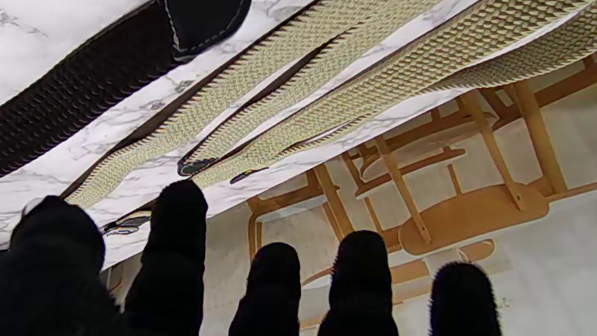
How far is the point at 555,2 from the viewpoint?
0.886 ft

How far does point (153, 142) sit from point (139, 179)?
10.6cm

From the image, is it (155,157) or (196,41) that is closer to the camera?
(196,41)

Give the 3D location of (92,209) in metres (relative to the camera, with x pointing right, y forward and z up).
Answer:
(-0.201, 0.412, -0.040)

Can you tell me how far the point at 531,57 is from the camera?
345mm

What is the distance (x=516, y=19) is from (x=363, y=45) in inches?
3.63

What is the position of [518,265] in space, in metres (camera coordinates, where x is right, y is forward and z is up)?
(0.262, 0.568, -0.118)

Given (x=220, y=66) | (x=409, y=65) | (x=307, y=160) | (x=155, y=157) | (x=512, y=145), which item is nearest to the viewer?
(x=220, y=66)

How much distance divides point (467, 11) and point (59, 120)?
247 mm

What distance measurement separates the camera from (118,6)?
18.0 centimetres

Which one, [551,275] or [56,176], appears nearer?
[56,176]

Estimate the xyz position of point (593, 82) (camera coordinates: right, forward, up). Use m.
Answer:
(0.356, 0.586, 0.104)

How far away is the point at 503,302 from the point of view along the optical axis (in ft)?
1.847

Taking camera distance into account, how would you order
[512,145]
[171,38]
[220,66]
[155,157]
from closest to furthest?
[171,38] < [220,66] < [155,157] < [512,145]

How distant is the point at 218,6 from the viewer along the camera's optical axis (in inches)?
7.78

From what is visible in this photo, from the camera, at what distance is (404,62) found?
0.311 meters

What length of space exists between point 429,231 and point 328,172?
0.528 ft

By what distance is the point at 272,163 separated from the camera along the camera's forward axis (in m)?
0.423

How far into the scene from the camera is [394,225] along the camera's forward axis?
0.632 metres

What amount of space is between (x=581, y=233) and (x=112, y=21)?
56.6 centimetres

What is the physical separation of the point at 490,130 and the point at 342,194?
0.211m

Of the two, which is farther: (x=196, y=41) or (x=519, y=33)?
(x=519, y=33)

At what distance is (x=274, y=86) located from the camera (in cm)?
29.2
